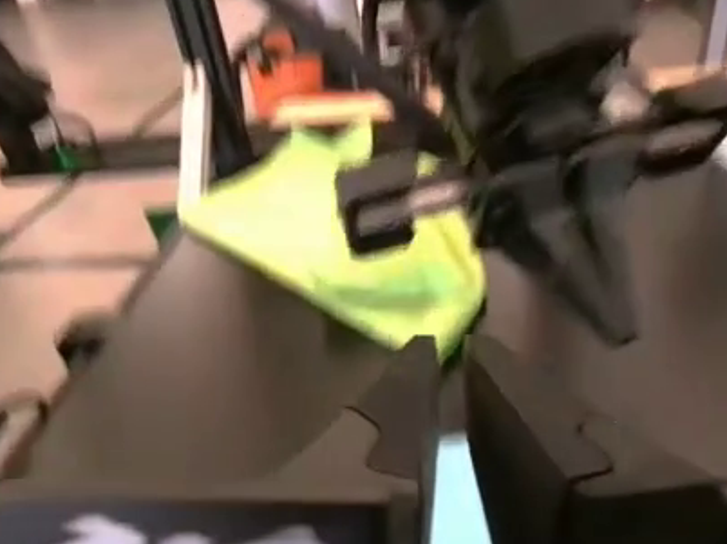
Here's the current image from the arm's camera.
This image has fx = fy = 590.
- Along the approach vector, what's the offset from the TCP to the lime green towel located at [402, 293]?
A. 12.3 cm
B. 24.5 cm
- B
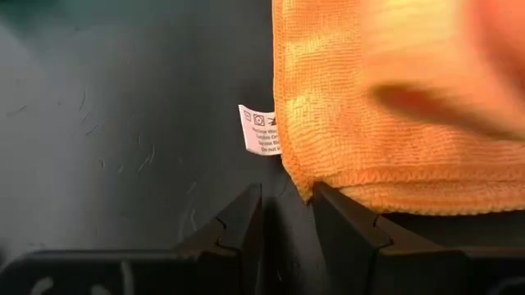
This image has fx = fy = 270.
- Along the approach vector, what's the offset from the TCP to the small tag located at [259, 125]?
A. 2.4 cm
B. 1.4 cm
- A
